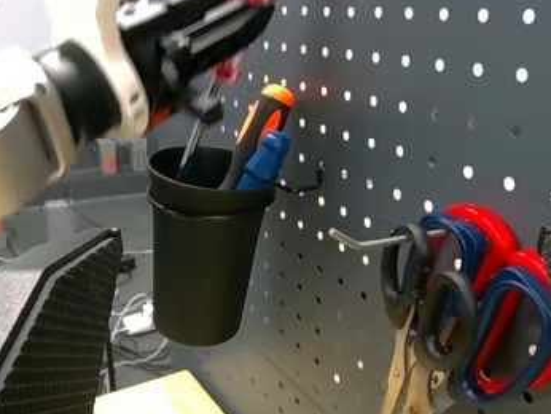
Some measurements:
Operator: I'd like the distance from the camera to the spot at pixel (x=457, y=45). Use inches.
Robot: 11 in
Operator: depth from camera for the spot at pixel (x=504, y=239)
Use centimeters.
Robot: 26 cm
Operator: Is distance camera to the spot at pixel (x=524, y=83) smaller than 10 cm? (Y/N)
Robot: N
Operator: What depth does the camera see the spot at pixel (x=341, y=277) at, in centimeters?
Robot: 39 cm
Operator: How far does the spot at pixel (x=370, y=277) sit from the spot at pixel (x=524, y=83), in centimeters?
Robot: 16 cm
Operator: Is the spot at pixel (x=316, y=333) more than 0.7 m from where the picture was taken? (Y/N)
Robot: N
